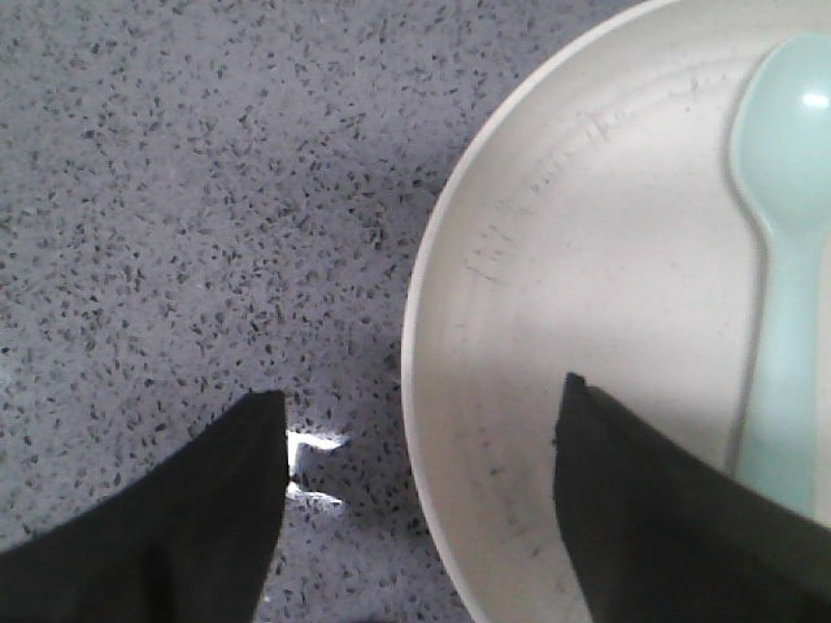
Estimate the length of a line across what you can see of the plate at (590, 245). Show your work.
Actual size ≈ 9.3 cm
Opposite edges: (418, 256), (753, 334)
Size in pixels = √((753 - 418)² + (334 - 256)²) = 344 px
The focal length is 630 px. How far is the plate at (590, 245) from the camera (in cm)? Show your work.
Depth = focal length × actual size / size in pixels = 630 × 9.3 / 344 = 17.0 cm
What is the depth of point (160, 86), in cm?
19.7
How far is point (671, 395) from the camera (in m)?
0.171
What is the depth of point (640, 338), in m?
0.175
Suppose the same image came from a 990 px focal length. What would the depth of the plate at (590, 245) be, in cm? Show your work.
Depth = focal length × actual size / size in pixels = 990 × 9.3 / 344 = 26.8 cm
